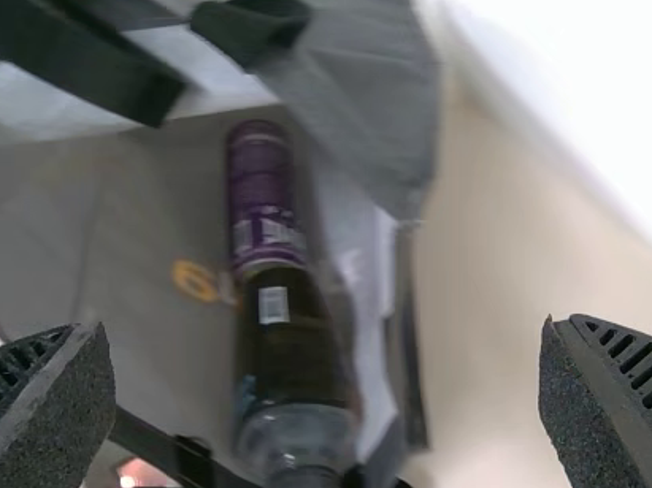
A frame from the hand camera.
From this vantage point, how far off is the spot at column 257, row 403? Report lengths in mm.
The camera is 354 mm from the spot at column 257, row 403.

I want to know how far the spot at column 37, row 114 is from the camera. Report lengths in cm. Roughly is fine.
26 cm from the camera.

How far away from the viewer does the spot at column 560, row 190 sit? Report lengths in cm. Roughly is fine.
51 cm.

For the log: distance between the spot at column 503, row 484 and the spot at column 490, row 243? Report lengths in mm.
About 189 mm apart.

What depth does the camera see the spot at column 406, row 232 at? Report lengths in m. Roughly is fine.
0.24 m, roughly.

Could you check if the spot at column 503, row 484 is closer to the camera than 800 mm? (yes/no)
Yes

